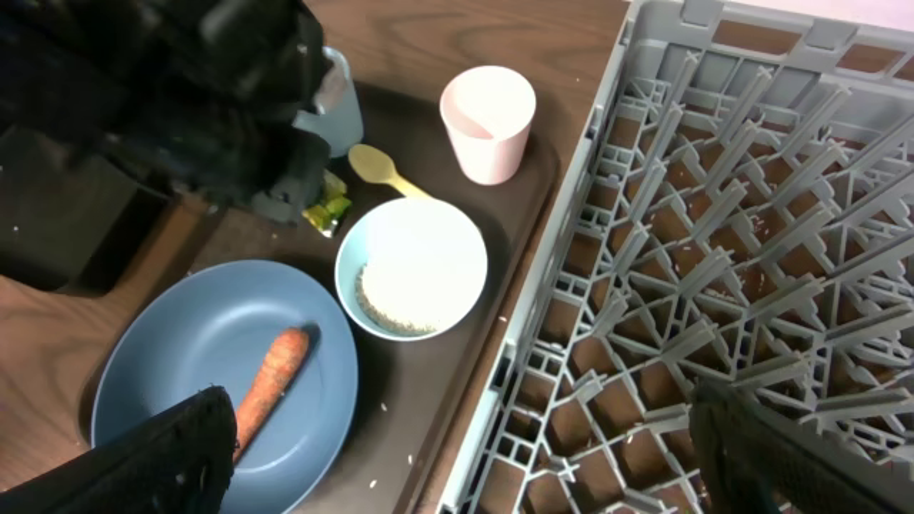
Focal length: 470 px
Input: How far ahead of your fingertips is the bowl at x=417, y=237, counting only the way the gripper faces? Round it. Reply in plain English.
Output: Measured along the approach axis, the fingertips are short of the bowl at x=417, y=237 by 30 centimeters.
Input: What is the fingertip distance to the carrot at x=283, y=359? Round it. Reply in plain English.
Output: Distance from the fingertips to the carrot at x=283, y=359: 30 centimeters.
Input: Relative to where the hand is now, is the bowl at x=417, y=237 left or right? Reply in plain English.
Output: The bowl at x=417, y=237 is positioned to the gripper's left.
